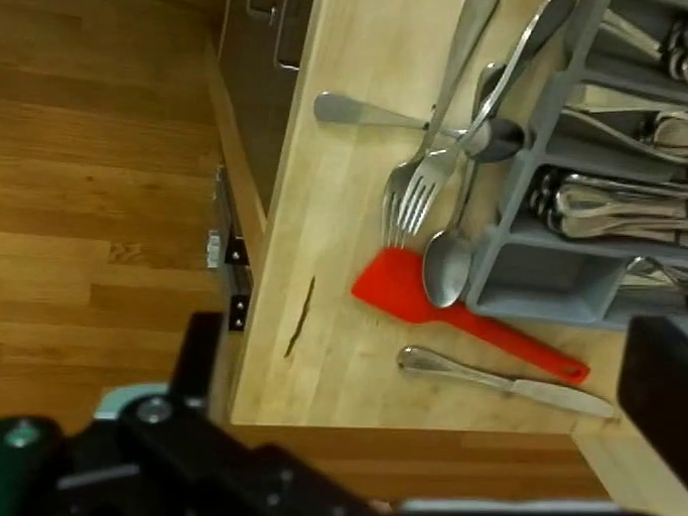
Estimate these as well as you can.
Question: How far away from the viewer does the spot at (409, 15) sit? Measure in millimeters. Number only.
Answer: 492

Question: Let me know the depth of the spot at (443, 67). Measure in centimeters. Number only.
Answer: 51.7

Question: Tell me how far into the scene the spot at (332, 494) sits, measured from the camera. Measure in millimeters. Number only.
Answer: 89

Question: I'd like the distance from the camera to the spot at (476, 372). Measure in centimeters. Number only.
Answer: 67.6

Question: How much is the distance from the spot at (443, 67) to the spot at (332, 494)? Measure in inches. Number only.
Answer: 18.2

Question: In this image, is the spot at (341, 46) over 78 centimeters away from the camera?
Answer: No.

